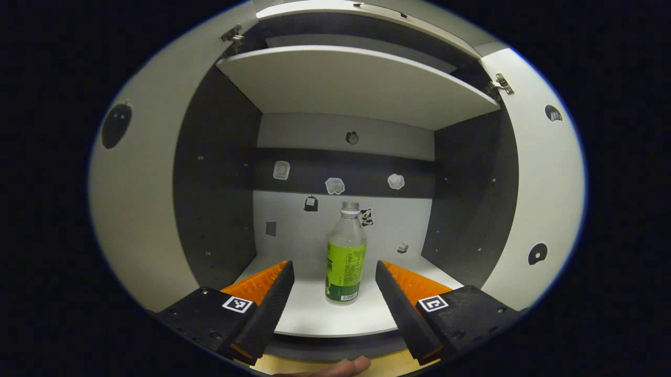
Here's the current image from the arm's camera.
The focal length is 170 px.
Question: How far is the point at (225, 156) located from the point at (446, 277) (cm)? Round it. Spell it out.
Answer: fifty-five centimetres

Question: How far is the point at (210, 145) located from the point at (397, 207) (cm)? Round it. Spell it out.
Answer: forty-three centimetres

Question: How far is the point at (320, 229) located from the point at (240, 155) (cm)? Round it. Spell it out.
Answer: twenty-six centimetres

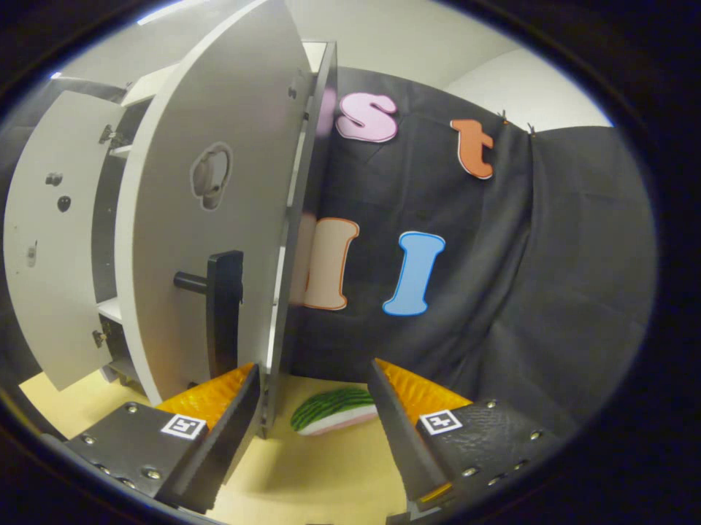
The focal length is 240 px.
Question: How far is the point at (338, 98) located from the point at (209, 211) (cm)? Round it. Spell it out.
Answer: seventy-six centimetres

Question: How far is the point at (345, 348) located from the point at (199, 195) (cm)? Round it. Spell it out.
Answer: eighty-two centimetres

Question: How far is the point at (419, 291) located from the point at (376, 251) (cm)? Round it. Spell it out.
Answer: twenty-three centimetres

